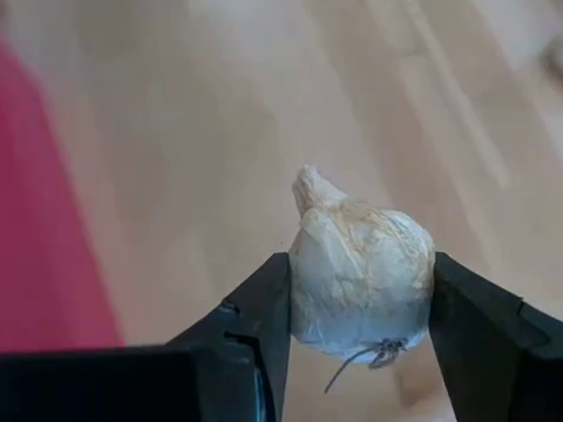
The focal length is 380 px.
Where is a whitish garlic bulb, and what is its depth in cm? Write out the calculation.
Location: (363, 250)
Opposite edges: (290, 264), (432, 270)
Size in the image = sqrt((432 - 290)^2 + (270 - 264)^2) = 142 px
True size ≈ 3.5 cm
Depth = focal length * true size / size in the image = 380 * 3.5 / 142 = 9.4 cm
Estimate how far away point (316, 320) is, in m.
0.091
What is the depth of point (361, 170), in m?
0.289
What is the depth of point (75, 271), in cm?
25.9
